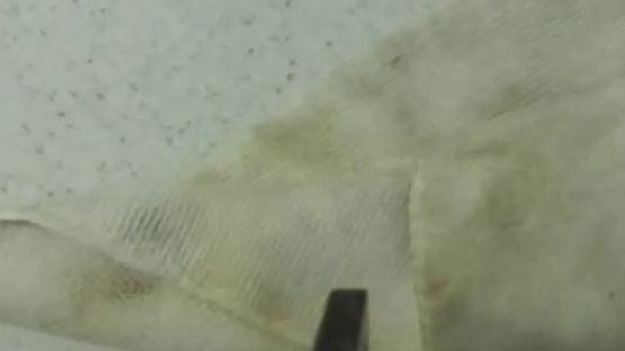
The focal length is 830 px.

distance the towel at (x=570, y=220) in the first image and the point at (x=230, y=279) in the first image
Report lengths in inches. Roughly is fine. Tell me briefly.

About 4 inches.

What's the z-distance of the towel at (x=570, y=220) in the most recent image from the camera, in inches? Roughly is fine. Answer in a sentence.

I'd estimate 8 inches.

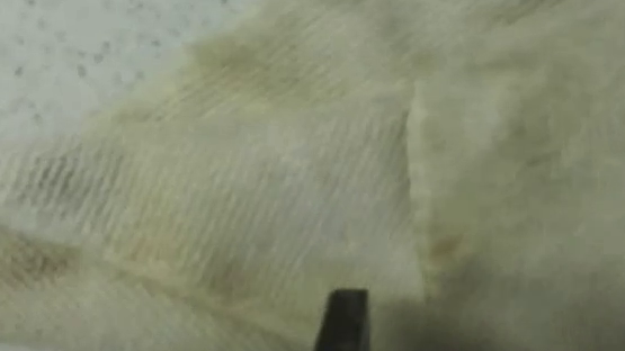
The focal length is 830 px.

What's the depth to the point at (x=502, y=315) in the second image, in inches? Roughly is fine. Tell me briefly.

About 7 inches.

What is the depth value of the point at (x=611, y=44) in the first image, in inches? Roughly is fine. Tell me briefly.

9 inches, roughly.

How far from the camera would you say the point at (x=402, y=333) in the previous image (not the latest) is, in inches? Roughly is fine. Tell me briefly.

Looks like 9 inches.

